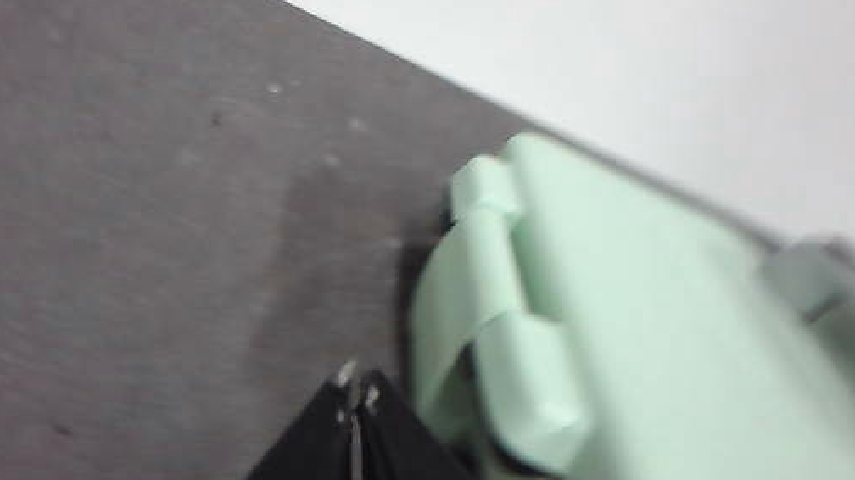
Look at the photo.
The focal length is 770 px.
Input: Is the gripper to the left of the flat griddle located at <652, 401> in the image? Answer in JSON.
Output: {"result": true}
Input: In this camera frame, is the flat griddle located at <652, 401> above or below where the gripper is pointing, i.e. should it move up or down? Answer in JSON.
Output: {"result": "down"}
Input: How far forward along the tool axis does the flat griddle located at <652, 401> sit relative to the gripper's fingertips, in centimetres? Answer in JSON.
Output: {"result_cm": 10.2}
